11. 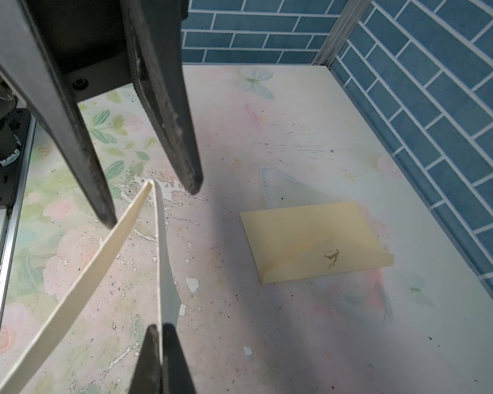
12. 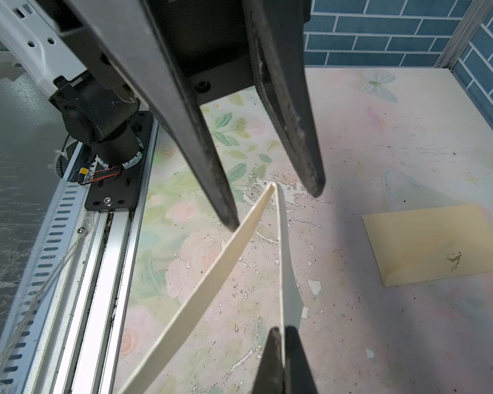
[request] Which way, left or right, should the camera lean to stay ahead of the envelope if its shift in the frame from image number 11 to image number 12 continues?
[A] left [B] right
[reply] [B]
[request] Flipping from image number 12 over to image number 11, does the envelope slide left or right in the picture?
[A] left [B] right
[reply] [A]
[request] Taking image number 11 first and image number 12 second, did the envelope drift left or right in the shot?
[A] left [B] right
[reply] [B]
